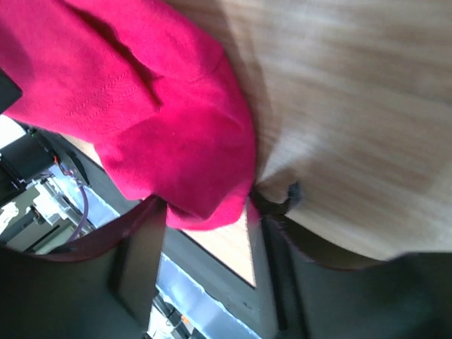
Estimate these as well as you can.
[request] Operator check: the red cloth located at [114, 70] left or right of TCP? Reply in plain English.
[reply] It's left for the red cloth.
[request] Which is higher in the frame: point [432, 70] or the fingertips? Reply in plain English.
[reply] Point [432, 70] is higher in the frame.
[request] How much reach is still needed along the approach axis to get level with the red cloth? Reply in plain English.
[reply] 0.8 inches forward.
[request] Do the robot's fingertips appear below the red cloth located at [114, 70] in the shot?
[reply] Yes.
